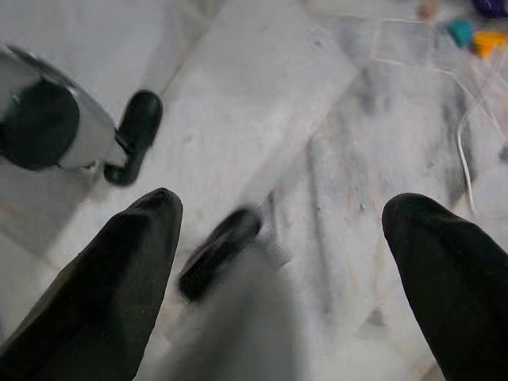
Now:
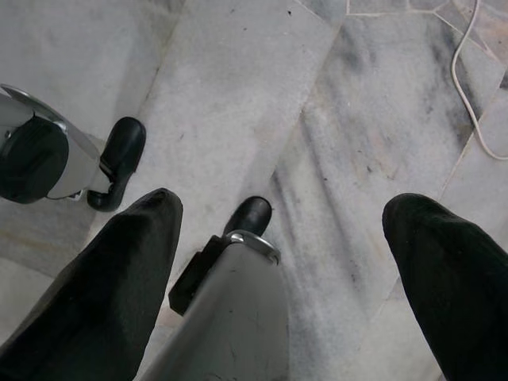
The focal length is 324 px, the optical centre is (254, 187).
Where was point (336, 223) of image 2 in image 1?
[320, 253]
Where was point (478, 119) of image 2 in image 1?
[472, 182]
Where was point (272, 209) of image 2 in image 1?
[260, 227]
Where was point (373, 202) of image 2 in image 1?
[359, 239]
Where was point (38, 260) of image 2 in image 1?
[18, 231]
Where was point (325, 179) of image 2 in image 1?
[318, 209]
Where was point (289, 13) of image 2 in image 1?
[317, 43]
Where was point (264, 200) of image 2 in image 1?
[254, 217]
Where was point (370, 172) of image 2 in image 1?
[362, 210]
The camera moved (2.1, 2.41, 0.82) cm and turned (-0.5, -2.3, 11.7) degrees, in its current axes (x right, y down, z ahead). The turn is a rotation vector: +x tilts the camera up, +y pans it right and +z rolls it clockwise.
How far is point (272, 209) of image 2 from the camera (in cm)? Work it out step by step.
Same point in image 1: (260, 227)
Lens distortion: small
With the camera's turn undone = (260, 227) rotated by (0.5, 2.3, -11.7) degrees = (281, 221)
Shift in y = 221 − 209 = 12 px
Pixels from centre = 221 − 187 = 34 px
Depth = (focal length × move down − pixels from centre × move ahead) / shift = (324 × 2.41 − 34 × 0.82) / 12 = (780.84 − 27.88) / 12 = 752.96 / 12 = 62.7 cm
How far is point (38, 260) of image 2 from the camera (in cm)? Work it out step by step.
Same point in image 1: (18, 231)
Lens distortion: small
With the camera's turn undone = (18, 231) rotated by (0.5, 2.3, -11.7) degrees = (51, 271)
Shift in x = 51 − 38 = 13 px
Pixels from centre = 51 − 254 = -203 px
Depth = (focal length × move right − pixels from centre × move ahead) / shift = (324 × 2.1 − (-203) × 0.82) / 13 = (680.4 − (-166.46)) / 13 = 846.86 / 13 = 65.1 cm
